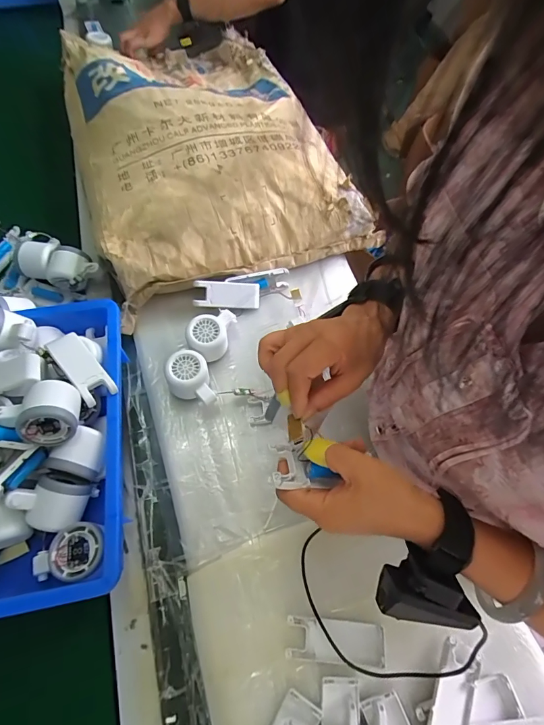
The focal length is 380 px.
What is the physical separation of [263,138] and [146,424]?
1.629 feet

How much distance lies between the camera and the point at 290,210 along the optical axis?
60.2 cm

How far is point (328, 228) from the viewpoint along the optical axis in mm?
626

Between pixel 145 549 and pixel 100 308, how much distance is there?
1.068 feet

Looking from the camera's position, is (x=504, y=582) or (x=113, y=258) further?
(x=113, y=258)

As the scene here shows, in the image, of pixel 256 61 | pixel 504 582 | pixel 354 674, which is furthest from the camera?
pixel 256 61

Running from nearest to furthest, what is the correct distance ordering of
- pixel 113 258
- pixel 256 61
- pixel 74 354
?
pixel 74 354 < pixel 113 258 < pixel 256 61

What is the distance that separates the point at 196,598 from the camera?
1.410ft

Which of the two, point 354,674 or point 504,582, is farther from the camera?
point 354,674

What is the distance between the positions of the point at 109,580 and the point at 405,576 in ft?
0.944

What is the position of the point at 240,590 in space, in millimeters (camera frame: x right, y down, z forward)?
(-35, 258, 432)

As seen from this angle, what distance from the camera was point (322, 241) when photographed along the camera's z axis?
63.4 cm

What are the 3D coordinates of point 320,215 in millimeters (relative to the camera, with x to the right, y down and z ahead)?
(78, -237, 613)

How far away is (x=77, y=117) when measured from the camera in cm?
68.1

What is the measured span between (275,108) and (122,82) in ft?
0.905

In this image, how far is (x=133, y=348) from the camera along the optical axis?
57.4cm

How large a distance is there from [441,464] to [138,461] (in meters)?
0.377

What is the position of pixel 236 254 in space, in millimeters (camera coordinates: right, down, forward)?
(-55, -169, 595)

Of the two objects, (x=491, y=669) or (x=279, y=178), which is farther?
(x=279, y=178)

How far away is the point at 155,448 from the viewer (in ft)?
1.701

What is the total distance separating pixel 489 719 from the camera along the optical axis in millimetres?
381

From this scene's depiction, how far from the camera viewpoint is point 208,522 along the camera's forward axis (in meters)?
0.473

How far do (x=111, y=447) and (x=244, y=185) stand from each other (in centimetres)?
42.3
